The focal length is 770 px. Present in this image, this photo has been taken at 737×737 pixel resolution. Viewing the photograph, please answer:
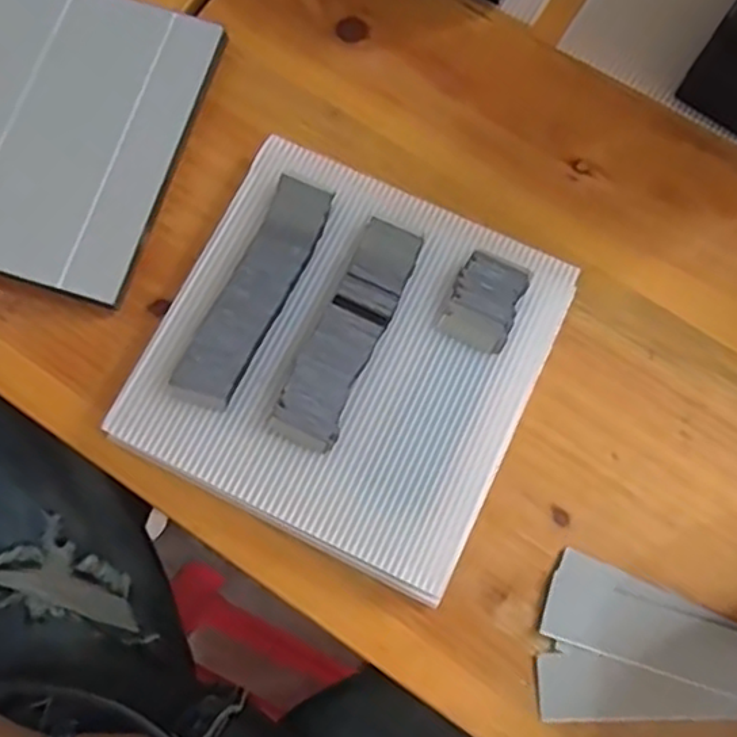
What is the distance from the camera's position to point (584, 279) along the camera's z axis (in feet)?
1.201

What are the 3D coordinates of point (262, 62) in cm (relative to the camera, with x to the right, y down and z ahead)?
(-5.4, -15.6, 38.7)

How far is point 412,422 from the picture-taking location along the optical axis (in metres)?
0.334

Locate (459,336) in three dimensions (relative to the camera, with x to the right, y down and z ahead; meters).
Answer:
(0.040, -0.014, 0.342)

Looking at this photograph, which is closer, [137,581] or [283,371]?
[283,371]

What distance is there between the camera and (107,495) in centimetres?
60.9

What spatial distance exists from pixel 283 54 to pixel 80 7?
102mm

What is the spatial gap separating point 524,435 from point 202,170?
199 millimetres

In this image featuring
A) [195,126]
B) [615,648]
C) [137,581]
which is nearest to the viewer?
[615,648]

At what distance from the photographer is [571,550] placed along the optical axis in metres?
0.340

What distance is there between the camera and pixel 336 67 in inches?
15.39

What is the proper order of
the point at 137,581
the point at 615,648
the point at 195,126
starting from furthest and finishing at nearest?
1. the point at 137,581
2. the point at 195,126
3. the point at 615,648

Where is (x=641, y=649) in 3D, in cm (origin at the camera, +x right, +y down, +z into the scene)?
(11.5, 11.8, 33.2)

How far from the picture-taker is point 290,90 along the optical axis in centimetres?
38.4

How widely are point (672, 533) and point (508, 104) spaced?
0.724ft

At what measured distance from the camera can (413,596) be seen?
0.328 meters

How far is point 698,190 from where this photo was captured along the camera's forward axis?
377 mm

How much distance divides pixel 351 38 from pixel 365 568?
0.868 feet

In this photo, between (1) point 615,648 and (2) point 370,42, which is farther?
(2) point 370,42

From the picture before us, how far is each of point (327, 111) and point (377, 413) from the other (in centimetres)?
16.0

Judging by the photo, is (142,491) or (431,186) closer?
(142,491)

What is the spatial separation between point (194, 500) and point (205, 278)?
9.8 centimetres

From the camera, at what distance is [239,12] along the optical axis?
395 mm
